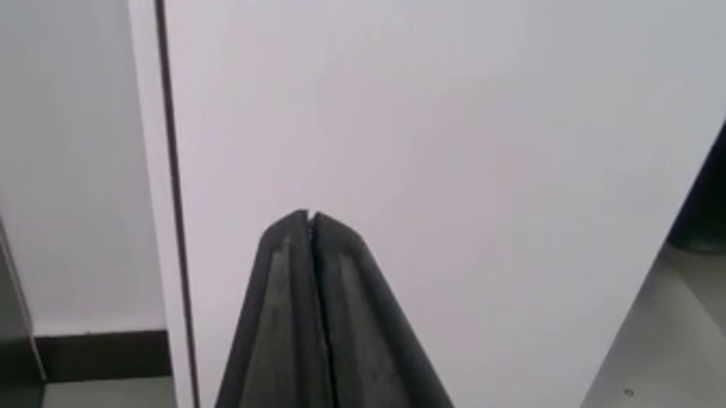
Between pixel <245, 67> and pixel <361, 179>, the one more in the foreground is pixel <245, 67>.
Between pixel <553, 361> and the shut door at <471, 132>, the one more in the foreground is the shut door at <471, 132>.
Between pixel <336, 13> and pixel <724, 61>, the one more in the foreground is pixel <336, 13>.
Between pixel <121, 379> and pixel <688, 89>, the one more in the foreground is pixel <688, 89>.
Pixel <245, 67> lies at a distance from the shut door at <471, 132> of about 0.10 meters.
